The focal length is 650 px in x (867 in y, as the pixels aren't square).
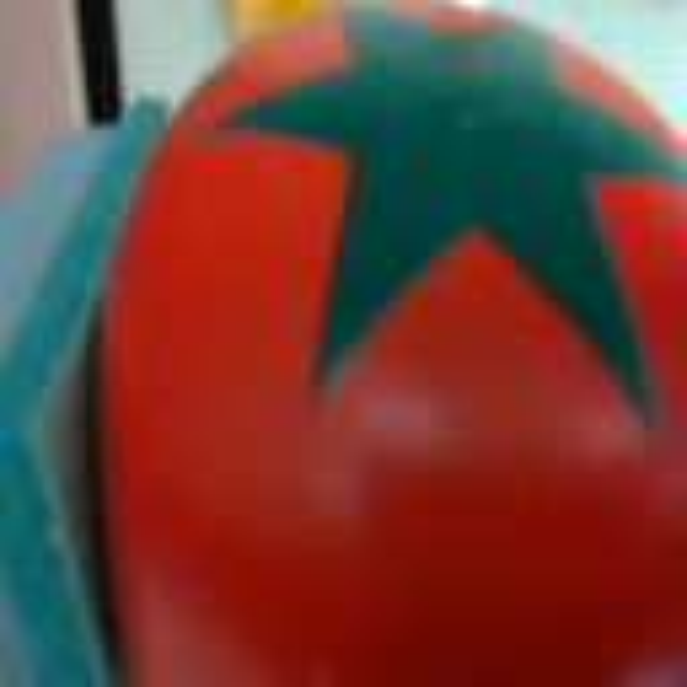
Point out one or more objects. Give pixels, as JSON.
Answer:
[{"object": "tomato", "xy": [405, 378]}]

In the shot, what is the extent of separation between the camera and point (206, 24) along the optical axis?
0.280 meters

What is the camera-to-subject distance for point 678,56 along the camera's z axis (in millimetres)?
278
